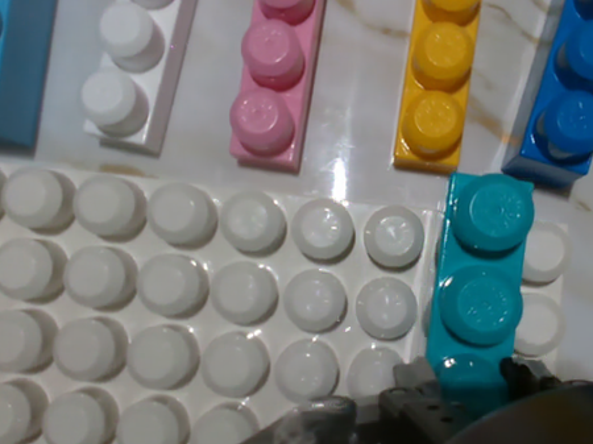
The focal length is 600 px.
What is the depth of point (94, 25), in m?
0.306
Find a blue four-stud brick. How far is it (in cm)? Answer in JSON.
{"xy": [588, 57], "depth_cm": 24.6}
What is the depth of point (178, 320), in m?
0.270
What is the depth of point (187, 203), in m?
0.259
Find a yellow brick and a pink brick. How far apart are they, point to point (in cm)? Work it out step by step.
Yellow brick: at (444, 28), depth ≈ 26.6 cm
Pink brick: at (269, 112), depth ≈ 26.4 cm
Gap in the image plane ≈ 8.7 cm
Depth gap = 26.6 − 26.4 = 0.2 cm
Distance = √(gap in the image plane² + depth gap²) = √(8.7² + 0.2²) = 8.7 cm
